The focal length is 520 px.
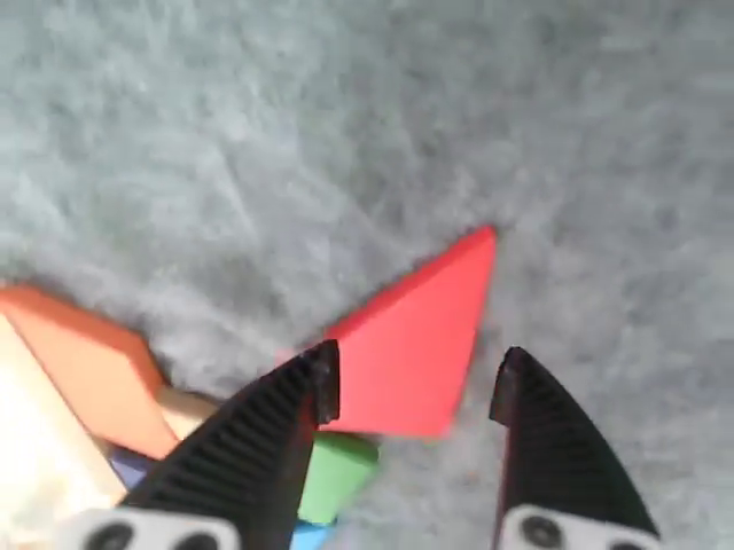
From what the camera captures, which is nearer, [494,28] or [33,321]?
[494,28]

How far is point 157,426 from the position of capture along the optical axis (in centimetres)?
15.6

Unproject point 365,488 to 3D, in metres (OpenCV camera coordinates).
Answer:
(0.001, 0.075, 0.177)

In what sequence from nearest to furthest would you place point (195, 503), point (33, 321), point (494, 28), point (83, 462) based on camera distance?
point (195, 503)
point (494, 28)
point (33, 321)
point (83, 462)

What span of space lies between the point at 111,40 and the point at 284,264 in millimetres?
62

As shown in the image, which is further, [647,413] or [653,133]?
[647,413]

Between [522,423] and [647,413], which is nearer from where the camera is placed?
[522,423]

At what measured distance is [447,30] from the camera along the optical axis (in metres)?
0.104

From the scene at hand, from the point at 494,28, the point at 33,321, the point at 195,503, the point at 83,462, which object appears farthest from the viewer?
the point at 83,462

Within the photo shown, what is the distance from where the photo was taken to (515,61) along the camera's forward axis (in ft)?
0.350

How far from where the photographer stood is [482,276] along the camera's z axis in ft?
0.411

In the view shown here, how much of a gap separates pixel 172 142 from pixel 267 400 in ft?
0.204

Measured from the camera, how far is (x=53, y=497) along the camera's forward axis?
185 mm

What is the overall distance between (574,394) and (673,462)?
4.4 centimetres

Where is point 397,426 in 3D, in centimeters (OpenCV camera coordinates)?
(1.1, 4.7, 15.3)

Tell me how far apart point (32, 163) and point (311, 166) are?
0.215 ft

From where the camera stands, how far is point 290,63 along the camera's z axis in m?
0.109

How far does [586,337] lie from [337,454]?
3.15 inches

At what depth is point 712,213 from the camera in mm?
120

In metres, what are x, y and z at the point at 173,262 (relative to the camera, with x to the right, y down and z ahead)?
(-0.048, -0.001, 0.135)

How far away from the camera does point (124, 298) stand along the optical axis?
0.142 m

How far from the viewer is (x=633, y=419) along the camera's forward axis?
154 millimetres

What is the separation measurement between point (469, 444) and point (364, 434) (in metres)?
0.033
